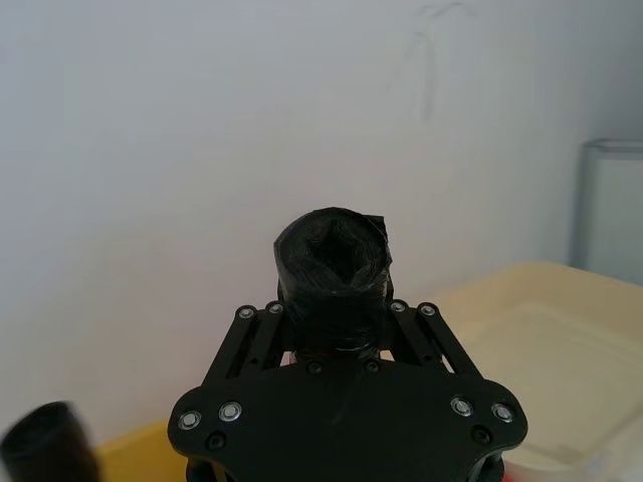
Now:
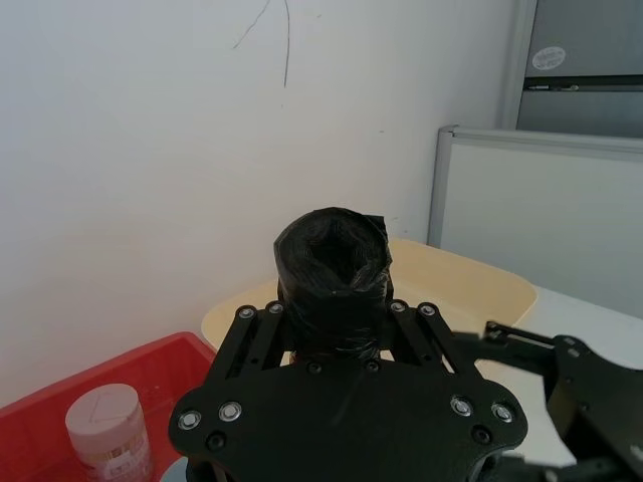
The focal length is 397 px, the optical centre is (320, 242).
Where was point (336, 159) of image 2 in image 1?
[474, 187]
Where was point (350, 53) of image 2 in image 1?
[487, 84]
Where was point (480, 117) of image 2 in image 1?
[632, 127]
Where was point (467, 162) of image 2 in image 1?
[620, 178]
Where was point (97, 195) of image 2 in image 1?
[273, 234]
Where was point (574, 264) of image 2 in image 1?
out of view
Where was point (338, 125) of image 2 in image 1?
[476, 154]
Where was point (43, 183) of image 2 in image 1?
[236, 226]
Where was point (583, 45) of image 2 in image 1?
out of view
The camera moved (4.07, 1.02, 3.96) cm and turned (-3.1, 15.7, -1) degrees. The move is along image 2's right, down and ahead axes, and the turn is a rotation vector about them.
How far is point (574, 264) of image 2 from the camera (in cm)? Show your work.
In image 1: out of view, so can't triangulate
Depth by eye ≈ 70.0 cm
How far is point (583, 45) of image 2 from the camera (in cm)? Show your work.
In image 1: out of view, so can't triangulate
Depth by eye ≈ 83.6 cm
